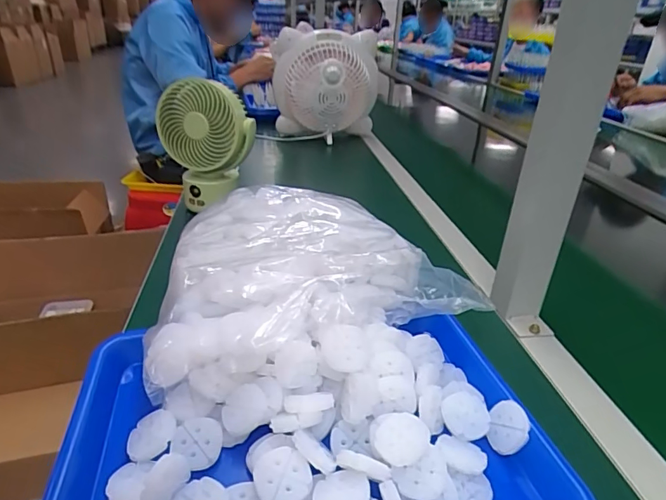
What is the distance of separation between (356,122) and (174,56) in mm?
565

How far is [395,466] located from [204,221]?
1.164 ft

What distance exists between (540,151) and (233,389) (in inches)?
14.06

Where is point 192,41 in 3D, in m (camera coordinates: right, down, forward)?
(-0.417, -0.618, 1.334)

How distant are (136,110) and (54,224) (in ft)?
1.608

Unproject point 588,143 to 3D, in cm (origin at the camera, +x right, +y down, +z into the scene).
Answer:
(23.6, -9.9, 41.5)

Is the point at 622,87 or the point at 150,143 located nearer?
the point at 150,143

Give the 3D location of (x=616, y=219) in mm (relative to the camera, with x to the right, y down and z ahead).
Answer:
(1234, -134, 1960)

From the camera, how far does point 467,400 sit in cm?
35.7

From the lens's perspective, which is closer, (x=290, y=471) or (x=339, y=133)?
(x=290, y=471)

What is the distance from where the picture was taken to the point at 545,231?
1.468 feet

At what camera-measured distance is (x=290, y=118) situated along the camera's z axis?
112.4 centimetres

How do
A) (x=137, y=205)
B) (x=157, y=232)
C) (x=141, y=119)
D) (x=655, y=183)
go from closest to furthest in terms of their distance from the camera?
(x=157, y=232) < (x=137, y=205) < (x=141, y=119) < (x=655, y=183)

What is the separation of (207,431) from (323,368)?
9.7 cm

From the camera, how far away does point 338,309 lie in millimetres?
351

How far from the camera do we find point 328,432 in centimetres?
33.6

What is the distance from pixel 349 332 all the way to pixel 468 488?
5.28 inches

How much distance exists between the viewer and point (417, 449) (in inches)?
11.83

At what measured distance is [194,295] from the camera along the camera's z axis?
0.427 m

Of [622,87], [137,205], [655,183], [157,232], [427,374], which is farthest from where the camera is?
[655,183]

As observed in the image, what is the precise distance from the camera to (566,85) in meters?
0.397

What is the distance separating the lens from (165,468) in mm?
284
